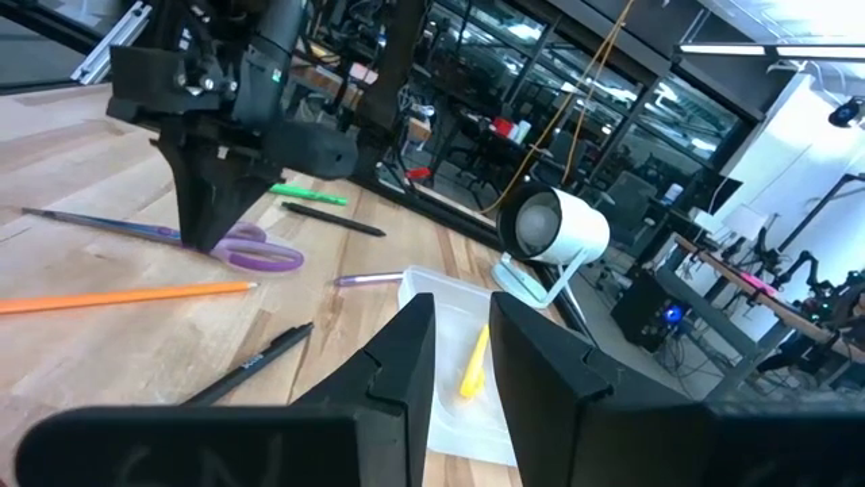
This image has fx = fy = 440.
Turn the picture a full 360 degrees. Is the orange pencil at 29,305 now to the right or left of the pale purple pen at 343,282?

left

Subtracting the camera distance of the pale purple pen at 343,282 from that of the orange pencil at 29,305, is the result negative or positive?

negative

Suppose the orange pencil at 29,305 is rotated so it points at the black pen at 292,336. Does it then point right or left in the camera's view?

right

Hit the black pen at 292,336 sideways toward the nearest side edge of the frame. Which way is that, left or right?

left

From the camera's view, which side of the gripper is the pale purple pen at 343,282 on, right or left?

left

